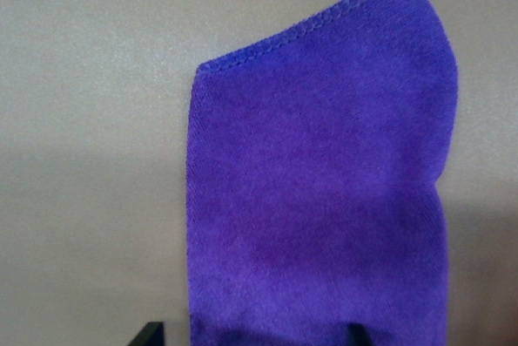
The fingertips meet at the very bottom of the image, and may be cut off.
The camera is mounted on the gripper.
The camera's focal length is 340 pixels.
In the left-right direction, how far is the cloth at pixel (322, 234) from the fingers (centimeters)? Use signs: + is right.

2.9

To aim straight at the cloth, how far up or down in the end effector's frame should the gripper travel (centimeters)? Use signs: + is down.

-5.0

